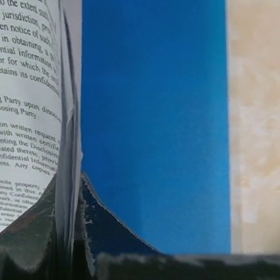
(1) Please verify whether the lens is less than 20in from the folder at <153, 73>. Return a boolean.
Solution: True
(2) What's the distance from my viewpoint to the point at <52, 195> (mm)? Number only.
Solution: 109
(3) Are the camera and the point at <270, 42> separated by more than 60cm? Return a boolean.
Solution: False
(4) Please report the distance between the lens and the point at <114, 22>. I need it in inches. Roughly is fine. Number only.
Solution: 11
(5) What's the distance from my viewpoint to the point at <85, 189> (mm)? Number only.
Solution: 117
